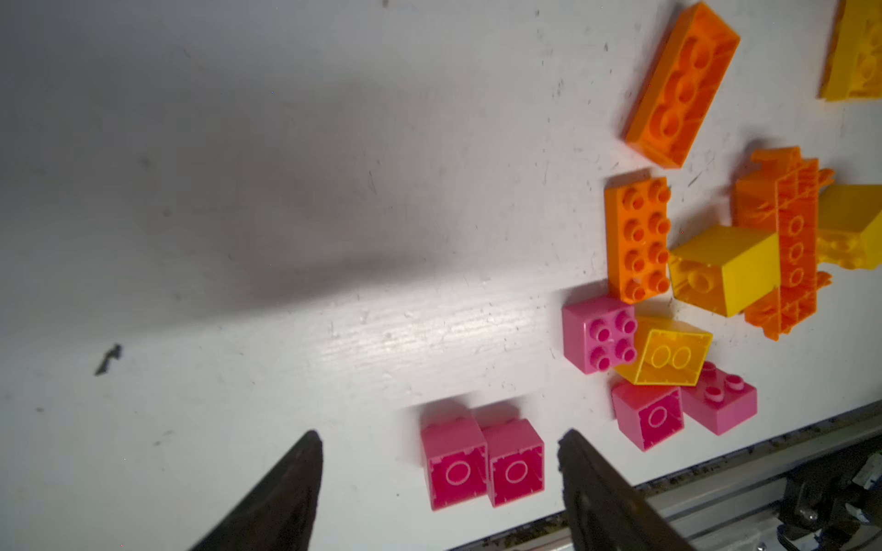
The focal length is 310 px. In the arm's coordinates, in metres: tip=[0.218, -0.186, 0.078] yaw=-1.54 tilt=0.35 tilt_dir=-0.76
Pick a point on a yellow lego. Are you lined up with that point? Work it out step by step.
Yellow lego: pixel (727, 265)
Spot straight below the gripper: (401, 343)
Offset right in the image ≈ 0.164 m
Offset up in the image ≈ 0.037 m
Image right, in the arm's axes = (cos(yaw), sin(yaw)) = (cos(-1.54), sin(-1.54)) = (0.031, -1.000)
Image up, in the arm's axes = (-sin(yaw), cos(yaw)) = (1.000, 0.031)
Move = offset right × image right + offset up × image up = 0.164 × (0.031, -1.000) + 0.037 × (1.000, 0.031) = (0.042, -0.163) m
New position = tip + move = (0.218, -0.186) + (0.042, -0.163) = (0.260, -0.349) m
Length of the move = √(0.042² + (-0.163)²) = 0.168 m
Lined up (within 0.02 m)? 0.168 ≥ 0.02, so no
